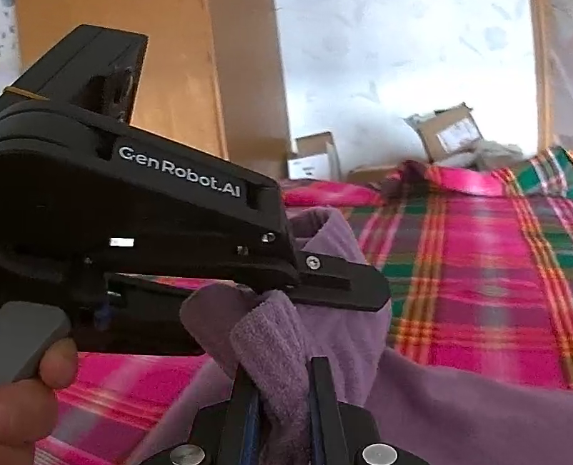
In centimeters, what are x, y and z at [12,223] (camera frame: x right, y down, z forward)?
(-6.7, -0.3, 9.4)

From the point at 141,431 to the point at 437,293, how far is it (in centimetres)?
27.6

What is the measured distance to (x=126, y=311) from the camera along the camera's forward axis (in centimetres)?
16.1

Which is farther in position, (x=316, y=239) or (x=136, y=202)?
(x=316, y=239)

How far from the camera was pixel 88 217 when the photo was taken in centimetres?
10.1

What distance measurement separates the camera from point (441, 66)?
56.40 inches

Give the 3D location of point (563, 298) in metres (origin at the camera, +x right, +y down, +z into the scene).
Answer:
(0.253, 0.058, 0.343)

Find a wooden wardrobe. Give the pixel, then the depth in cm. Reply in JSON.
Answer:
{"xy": [148, 13], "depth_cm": 112.1}

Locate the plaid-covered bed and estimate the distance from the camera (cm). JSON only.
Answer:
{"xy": [541, 263], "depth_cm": 41.1}

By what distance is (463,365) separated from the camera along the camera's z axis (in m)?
0.29

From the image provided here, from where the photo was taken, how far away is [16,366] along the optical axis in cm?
9.8

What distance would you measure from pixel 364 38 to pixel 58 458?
158.6 centimetres

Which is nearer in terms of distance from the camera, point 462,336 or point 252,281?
point 252,281

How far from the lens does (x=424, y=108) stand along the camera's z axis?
1509mm

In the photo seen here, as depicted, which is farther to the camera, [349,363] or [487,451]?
[487,451]

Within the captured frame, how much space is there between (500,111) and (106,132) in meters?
1.59

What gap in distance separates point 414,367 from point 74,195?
21.6cm

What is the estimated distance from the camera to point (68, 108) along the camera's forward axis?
0.306ft

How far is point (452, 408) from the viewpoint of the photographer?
217 mm
